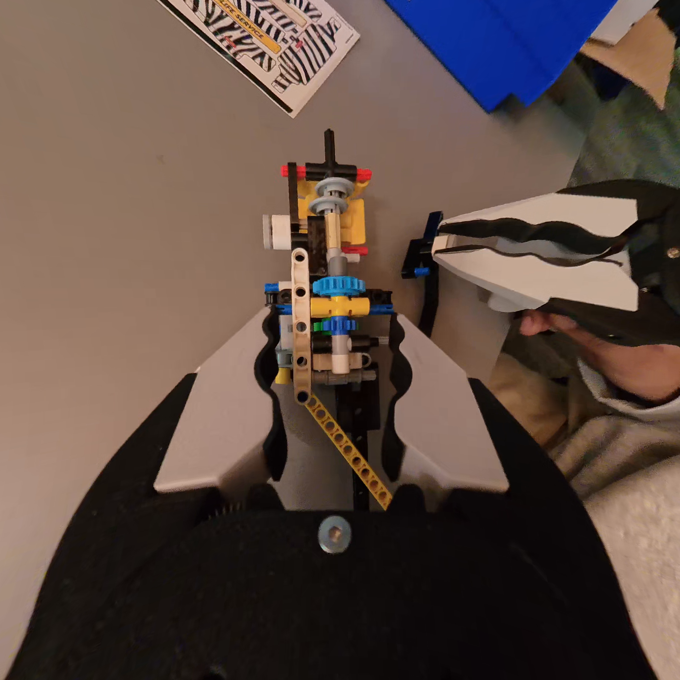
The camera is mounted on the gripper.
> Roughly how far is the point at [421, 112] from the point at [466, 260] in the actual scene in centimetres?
16.7 centimetres
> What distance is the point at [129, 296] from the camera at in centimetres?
14.6 centimetres
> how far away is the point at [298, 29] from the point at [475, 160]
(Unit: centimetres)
17.3 centimetres
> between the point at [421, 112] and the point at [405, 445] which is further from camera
the point at [421, 112]
